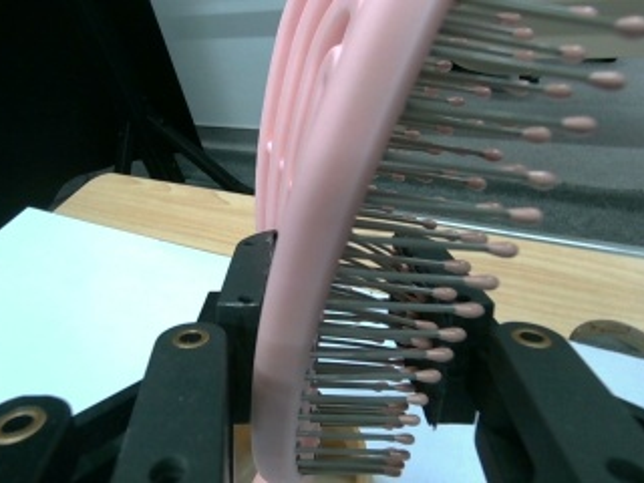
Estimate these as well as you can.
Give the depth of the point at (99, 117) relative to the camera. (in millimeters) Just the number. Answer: 1379
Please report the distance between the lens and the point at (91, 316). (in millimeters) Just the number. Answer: 333
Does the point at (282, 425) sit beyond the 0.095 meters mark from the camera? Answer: nope
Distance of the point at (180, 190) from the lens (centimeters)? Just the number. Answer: 48
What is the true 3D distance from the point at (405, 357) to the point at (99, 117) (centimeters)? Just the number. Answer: 155
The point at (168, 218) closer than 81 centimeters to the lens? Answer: yep
